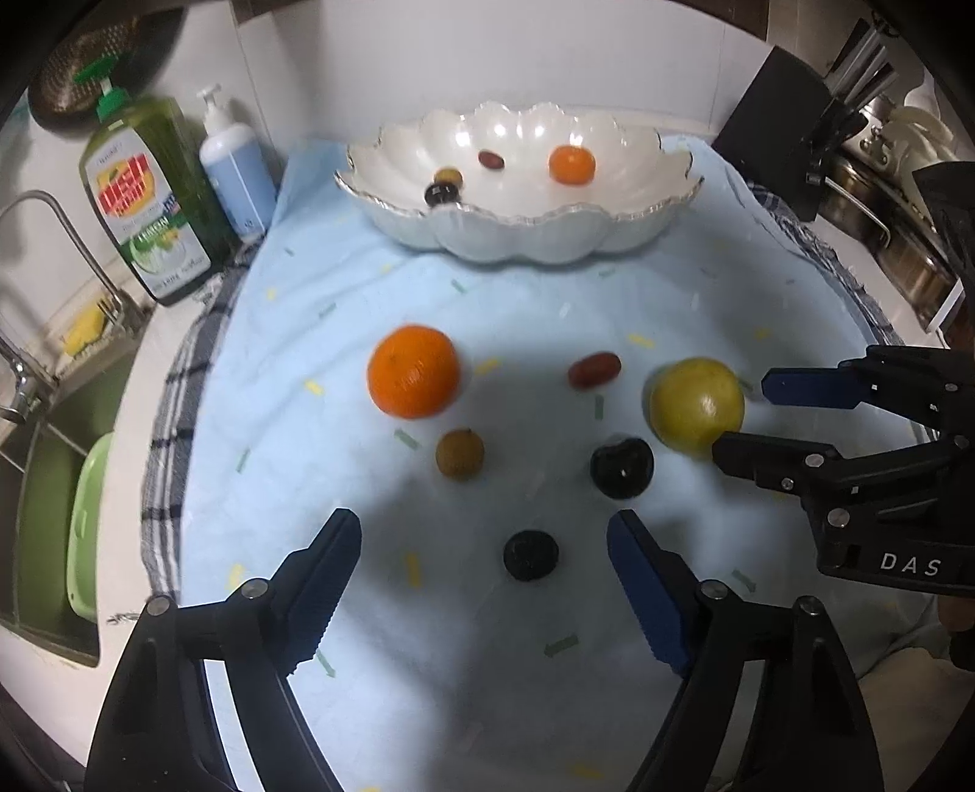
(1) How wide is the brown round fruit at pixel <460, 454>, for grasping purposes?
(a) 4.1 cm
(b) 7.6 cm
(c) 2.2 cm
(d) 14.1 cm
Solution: c
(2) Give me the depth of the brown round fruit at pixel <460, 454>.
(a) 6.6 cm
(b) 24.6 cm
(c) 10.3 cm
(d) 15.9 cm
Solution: d
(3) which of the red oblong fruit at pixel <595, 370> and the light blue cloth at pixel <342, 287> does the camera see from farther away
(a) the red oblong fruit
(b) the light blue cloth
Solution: b
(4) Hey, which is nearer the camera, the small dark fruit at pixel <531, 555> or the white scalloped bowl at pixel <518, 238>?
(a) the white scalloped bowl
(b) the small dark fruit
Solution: b
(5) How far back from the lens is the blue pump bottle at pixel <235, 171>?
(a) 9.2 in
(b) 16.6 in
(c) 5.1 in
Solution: a
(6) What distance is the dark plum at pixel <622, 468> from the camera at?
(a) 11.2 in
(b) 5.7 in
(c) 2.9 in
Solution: b
